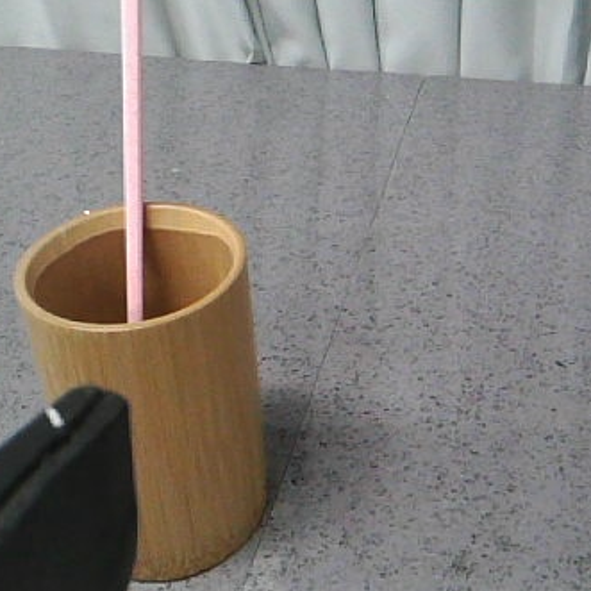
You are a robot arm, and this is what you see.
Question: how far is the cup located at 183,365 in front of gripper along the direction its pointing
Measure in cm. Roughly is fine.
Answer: 17 cm in the pointing direction.

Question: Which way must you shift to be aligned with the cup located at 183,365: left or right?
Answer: Left.

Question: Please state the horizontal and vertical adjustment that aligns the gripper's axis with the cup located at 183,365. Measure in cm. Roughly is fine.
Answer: Go 7 cm to the left and 9 cm down.

